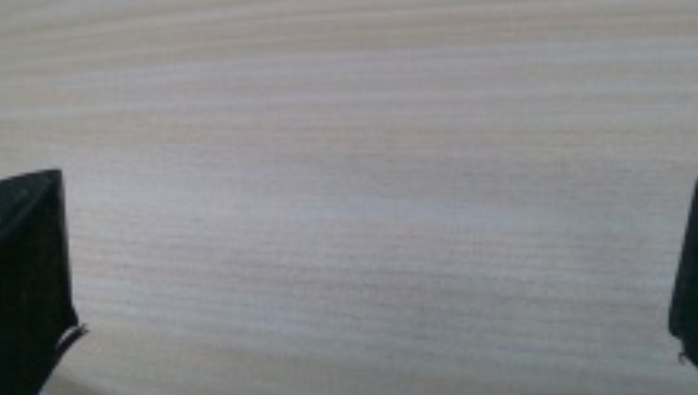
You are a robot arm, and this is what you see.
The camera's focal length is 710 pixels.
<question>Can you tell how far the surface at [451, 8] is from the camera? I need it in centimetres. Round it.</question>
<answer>17 cm.</answer>
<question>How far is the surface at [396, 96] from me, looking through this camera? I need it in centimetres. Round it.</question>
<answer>16 cm.</answer>
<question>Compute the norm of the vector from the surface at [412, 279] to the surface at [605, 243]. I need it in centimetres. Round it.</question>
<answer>4 cm.</answer>
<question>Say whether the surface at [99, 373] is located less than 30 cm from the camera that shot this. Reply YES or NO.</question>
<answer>YES.</answer>
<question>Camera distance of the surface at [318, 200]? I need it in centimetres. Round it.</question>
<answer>16 cm.</answer>
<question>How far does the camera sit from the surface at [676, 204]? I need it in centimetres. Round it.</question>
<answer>14 cm.</answer>
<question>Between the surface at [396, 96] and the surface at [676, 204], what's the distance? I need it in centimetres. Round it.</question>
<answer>6 cm.</answer>
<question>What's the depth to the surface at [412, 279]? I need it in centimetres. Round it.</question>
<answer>14 cm.</answer>
